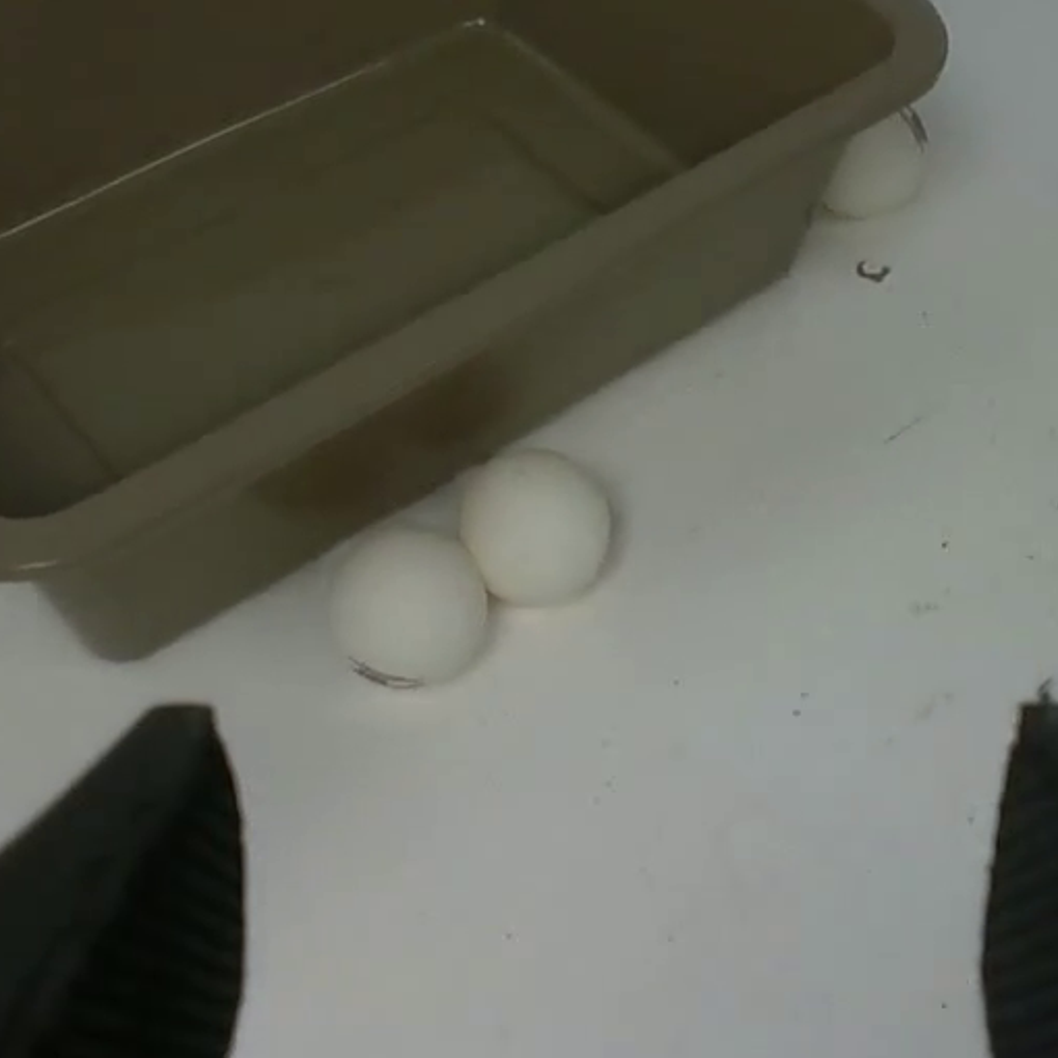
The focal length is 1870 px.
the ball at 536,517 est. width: 3.9 cm
